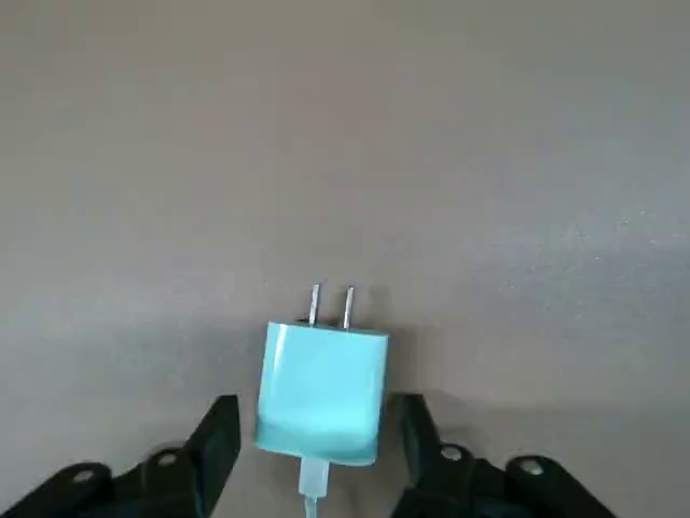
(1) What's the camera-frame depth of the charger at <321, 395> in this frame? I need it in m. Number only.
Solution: 0.137
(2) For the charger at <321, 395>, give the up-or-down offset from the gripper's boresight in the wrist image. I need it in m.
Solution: 0.012 up
